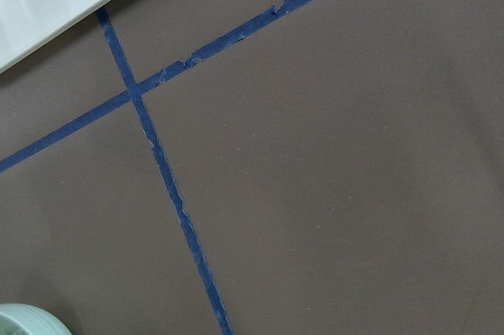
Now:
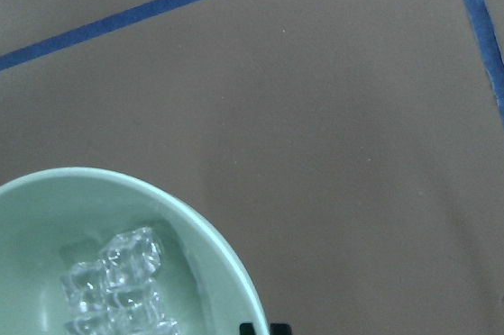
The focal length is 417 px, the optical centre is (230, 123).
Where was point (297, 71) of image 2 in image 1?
[73, 207]
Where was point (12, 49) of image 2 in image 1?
out of view
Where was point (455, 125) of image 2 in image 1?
[159, 237]
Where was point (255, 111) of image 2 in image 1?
[55, 235]
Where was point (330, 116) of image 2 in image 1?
[94, 236]
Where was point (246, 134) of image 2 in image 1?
[53, 251]
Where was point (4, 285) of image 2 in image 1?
out of view
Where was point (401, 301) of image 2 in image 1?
out of view
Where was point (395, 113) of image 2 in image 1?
[127, 232]
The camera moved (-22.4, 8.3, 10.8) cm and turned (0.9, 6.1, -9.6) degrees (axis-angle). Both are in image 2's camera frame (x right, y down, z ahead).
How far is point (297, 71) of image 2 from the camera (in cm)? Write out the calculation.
Same point in image 1: (73, 207)
Lens distortion: small
Corrected for the turn = (73, 207) rotated by (-0.9, -6.1, 9.6) degrees = (6, 185)
Disparity in x = 6 - 297 = -291 px
Pixels from centre = 6 - 230 = -224 px
Depth = (focal length * move right - pixels from centre * move ahead) / disparity = (417 * (-22.4) - (-224) * 10.8) / (-291) = (-9340.8 - (-2419.2)) / (-291) = -6921.6 / (-291) = 23.8 cm
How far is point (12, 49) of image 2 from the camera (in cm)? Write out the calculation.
Same point in image 1: out of view, so can't triangulate
Estimated depth: about 28.7 cm
